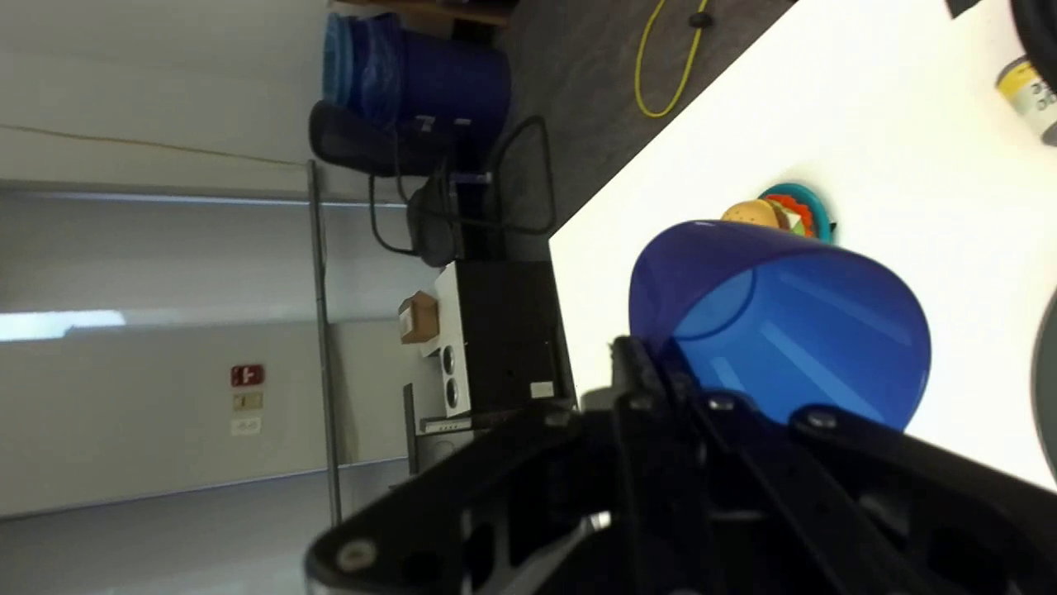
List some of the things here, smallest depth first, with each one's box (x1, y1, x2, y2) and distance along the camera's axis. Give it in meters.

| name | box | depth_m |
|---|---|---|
| toy burger | [721, 183, 835, 243] | 0.503 |
| teal plate | [759, 183, 834, 244] | 0.510 |
| blue trash bin | [323, 13, 511, 152] | 2.485 |
| cardboard box | [398, 291, 439, 344] | 2.551 |
| red fire alarm | [230, 364, 265, 387] | 2.572 |
| black chair | [309, 102, 557, 267] | 2.739 |

